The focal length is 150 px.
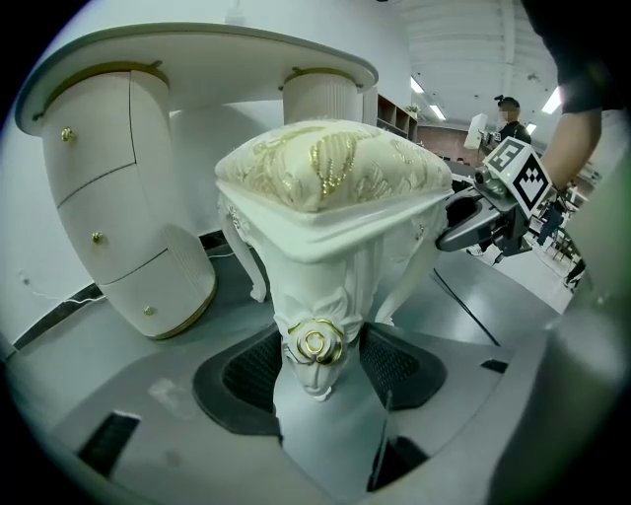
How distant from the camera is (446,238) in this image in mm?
158
